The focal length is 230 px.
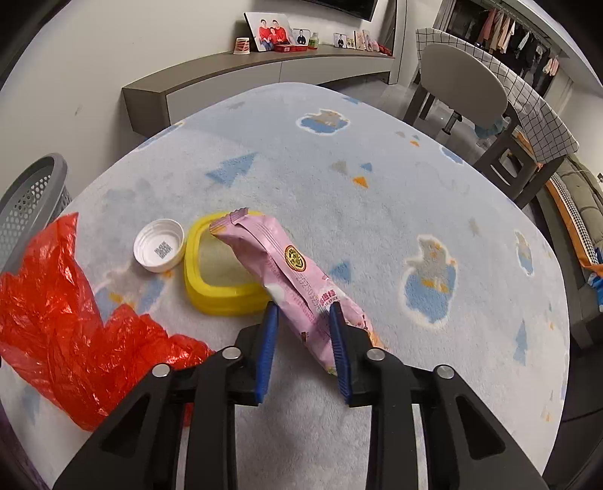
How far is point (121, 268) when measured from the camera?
134 millimetres

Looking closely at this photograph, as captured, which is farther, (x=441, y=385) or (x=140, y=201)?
(x=140, y=201)

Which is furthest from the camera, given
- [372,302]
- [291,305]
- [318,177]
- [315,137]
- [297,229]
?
[315,137]

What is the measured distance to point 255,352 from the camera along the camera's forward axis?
0.08 meters

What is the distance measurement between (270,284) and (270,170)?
0.13 meters

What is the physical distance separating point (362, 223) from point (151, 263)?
16.7 cm

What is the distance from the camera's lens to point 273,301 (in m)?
0.12

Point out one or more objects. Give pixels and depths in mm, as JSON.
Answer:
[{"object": "white bottle cap", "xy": [159, 251], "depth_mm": 145}, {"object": "yellow lid", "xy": [219, 294], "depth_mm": 122}, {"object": "pink snack wrapper", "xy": [286, 264], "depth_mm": 115}]

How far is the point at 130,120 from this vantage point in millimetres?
569

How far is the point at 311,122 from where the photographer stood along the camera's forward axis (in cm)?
26.5

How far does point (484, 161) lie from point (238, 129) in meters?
1.37

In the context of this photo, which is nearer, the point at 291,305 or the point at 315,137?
the point at 291,305

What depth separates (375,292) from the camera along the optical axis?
0.519 ft

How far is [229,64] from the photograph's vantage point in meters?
0.56

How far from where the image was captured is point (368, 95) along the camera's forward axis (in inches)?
64.91

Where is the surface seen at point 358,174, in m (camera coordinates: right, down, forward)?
(0.057, -0.085, 0.222)

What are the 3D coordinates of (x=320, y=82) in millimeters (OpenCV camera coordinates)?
(99, -986, 1034)

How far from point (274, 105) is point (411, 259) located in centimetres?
27.4
